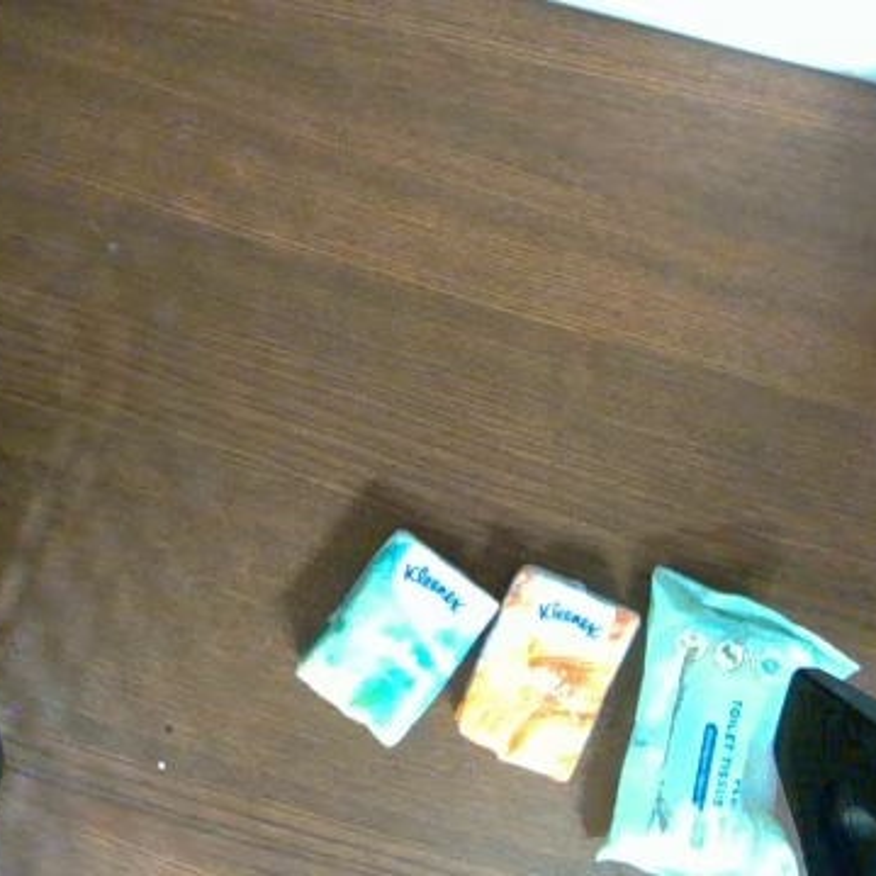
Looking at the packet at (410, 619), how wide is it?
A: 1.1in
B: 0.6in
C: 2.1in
C
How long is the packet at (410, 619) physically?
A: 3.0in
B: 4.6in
A
